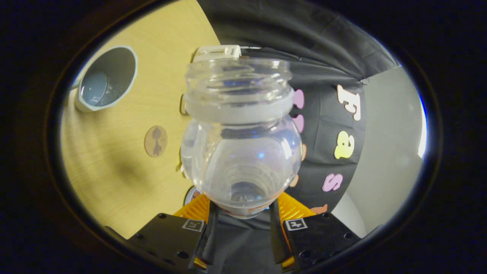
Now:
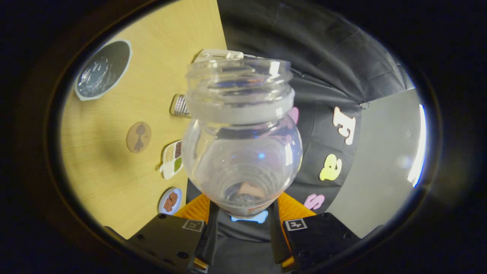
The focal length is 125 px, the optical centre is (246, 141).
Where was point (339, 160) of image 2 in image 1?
[351, 137]
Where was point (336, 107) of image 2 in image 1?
[338, 85]
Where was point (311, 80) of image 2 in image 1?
[308, 61]
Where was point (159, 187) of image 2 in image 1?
[182, 187]
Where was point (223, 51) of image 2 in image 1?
[219, 47]
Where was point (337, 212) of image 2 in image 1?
[356, 192]
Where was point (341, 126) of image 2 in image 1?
[346, 103]
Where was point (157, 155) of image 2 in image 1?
[176, 156]
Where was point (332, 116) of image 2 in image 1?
[336, 94]
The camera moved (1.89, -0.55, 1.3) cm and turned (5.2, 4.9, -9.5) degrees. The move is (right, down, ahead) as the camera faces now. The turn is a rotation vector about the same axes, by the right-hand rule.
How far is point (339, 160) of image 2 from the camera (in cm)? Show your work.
In image 1: (351, 137)
Lens distortion: too large to triangulate
Estimated depth ~ 77.1 cm
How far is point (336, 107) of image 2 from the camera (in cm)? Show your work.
In image 1: (338, 85)
Lens distortion: too large to triangulate
Estimated depth ~ 79.9 cm
